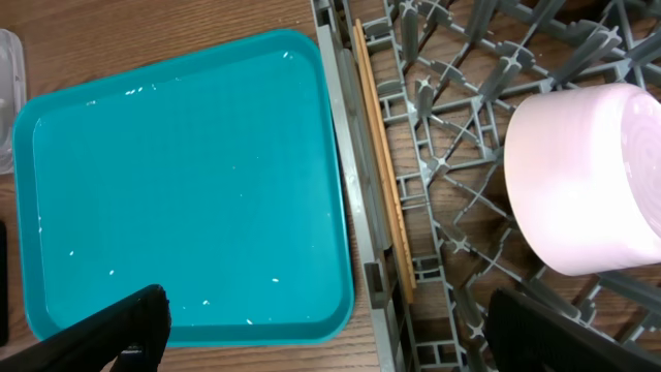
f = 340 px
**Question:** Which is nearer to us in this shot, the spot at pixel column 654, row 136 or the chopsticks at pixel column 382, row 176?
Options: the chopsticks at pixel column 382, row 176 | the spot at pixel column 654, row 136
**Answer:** the spot at pixel column 654, row 136

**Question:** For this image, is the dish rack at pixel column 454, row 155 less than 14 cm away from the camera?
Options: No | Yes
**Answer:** No

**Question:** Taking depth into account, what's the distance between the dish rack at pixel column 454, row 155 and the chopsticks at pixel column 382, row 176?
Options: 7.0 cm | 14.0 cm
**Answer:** 7.0 cm

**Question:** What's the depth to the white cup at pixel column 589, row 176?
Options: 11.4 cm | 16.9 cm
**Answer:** 16.9 cm

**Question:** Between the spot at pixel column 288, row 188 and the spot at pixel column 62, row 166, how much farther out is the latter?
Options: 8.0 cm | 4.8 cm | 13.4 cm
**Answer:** 8.0 cm

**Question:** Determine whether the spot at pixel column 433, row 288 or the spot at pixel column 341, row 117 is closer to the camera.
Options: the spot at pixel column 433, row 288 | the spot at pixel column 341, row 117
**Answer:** the spot at pixel column 341, row 117

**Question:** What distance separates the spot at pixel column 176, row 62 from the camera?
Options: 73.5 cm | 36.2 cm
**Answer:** 36.2 cm

